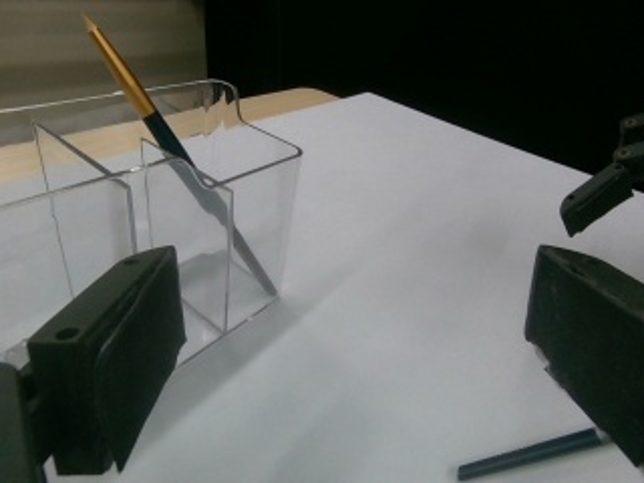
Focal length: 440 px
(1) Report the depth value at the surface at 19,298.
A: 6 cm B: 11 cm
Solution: B
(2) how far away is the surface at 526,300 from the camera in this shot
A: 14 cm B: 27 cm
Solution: B
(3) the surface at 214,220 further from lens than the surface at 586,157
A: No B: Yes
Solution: A
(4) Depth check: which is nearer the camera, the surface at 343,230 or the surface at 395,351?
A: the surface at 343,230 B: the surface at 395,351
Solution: B
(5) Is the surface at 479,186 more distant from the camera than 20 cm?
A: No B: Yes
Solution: B
